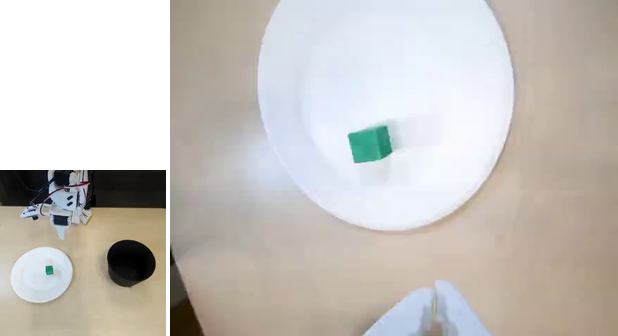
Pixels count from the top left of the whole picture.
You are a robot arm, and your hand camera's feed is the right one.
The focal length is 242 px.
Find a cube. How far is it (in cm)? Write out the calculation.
Position in the image: (371, 145)
Edges: (350, 149), (390, 140)
Apparent size = √((390 − 350)² + (149 − 140)²) = 41 px
Actual size ≈ 3.1 cm
Distance = focal length × actual size / apparent size = 242 × 3.1 / 41 = 18.3 cm
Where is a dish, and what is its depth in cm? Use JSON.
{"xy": [450, 84], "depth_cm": 16.1}
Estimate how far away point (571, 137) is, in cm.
15.2
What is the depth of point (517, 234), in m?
0.183
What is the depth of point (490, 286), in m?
0.205
